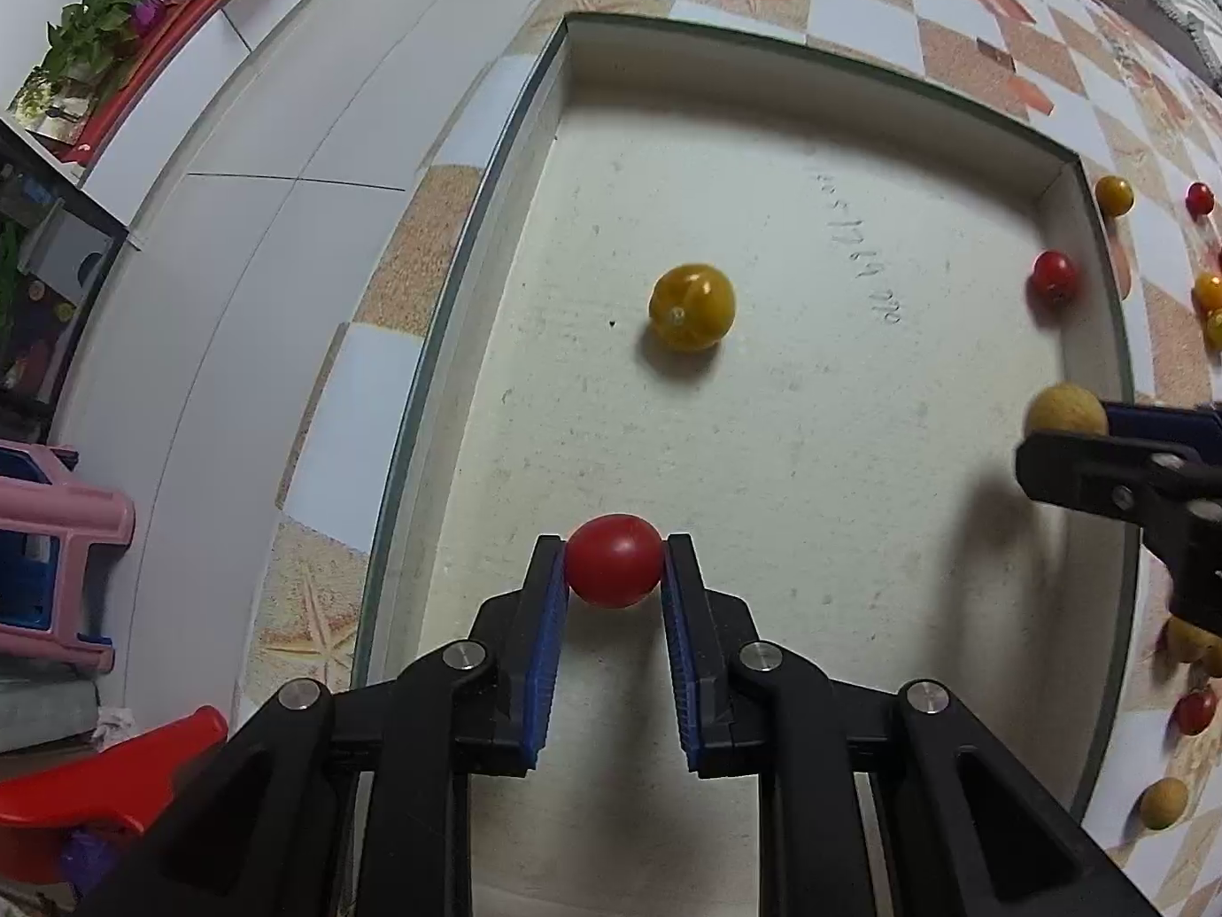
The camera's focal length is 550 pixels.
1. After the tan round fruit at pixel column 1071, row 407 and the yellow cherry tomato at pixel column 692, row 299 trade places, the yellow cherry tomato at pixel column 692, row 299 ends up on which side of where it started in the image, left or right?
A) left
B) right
B
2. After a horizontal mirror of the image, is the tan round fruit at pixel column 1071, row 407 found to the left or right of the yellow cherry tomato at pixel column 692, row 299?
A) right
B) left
B
